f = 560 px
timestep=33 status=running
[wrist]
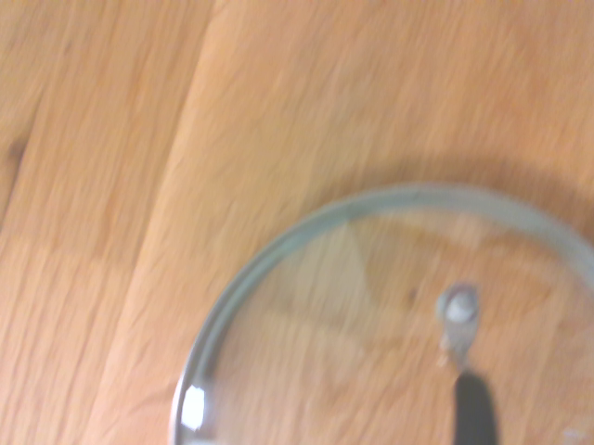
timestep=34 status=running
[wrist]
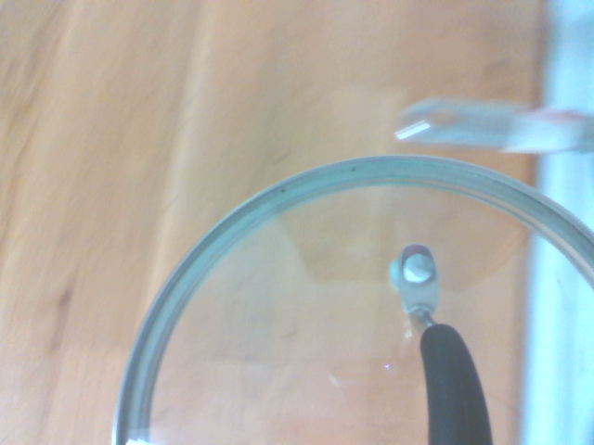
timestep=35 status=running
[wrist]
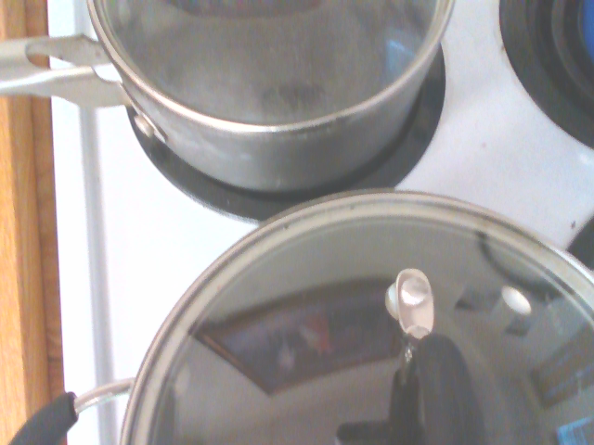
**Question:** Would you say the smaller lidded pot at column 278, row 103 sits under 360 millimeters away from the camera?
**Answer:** Yes.

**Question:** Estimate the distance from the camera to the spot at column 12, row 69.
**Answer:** Roughly 254 millimeters.

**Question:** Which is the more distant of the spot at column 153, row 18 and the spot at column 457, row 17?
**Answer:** The spot at column 457, row 17.

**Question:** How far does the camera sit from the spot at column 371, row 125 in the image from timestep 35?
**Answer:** Roughly 262 millimeters.

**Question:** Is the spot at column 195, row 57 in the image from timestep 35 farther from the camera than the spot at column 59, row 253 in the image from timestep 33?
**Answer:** Yes.

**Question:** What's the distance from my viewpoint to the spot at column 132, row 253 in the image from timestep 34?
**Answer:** Roughly 398 millimeters.

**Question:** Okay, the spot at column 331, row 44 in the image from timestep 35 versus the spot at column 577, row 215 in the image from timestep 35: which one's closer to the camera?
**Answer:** The spot at column 331, row 44 in the image from timestep 35.

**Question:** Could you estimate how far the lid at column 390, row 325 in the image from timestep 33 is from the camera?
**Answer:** Roughly 211 millimeters.

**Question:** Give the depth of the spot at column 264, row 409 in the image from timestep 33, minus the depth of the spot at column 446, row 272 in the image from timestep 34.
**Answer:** -178 millimeters.

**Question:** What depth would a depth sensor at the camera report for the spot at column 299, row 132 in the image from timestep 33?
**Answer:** Roughly 211 millimeters.

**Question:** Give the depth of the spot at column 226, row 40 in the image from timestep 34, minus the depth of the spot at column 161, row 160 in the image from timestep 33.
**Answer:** 217 millimeters.

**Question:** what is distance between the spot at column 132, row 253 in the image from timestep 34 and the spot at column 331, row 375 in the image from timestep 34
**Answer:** Roughly 162 millimeters.

